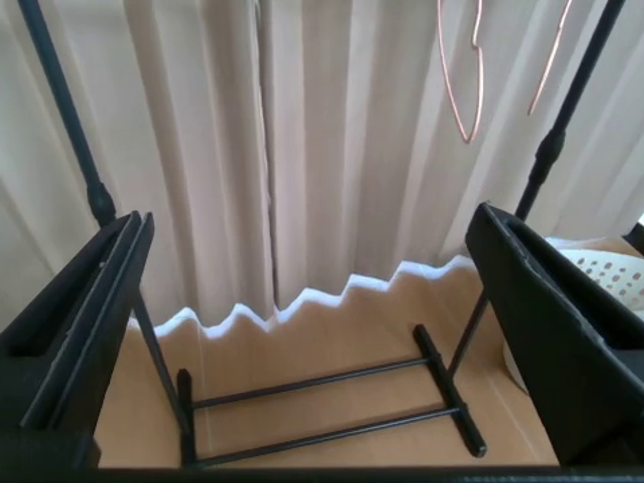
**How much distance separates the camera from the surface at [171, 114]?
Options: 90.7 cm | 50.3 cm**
90.7 cm

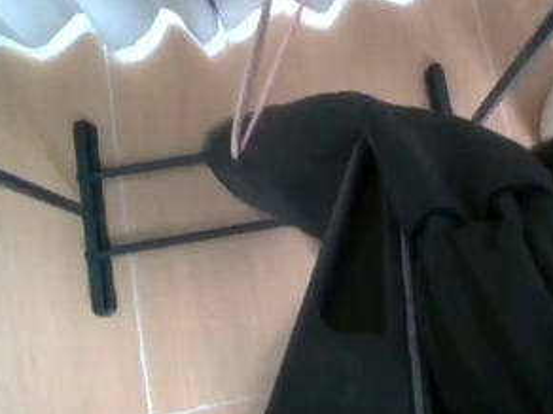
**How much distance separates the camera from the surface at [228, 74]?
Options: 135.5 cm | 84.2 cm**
135.5 cm

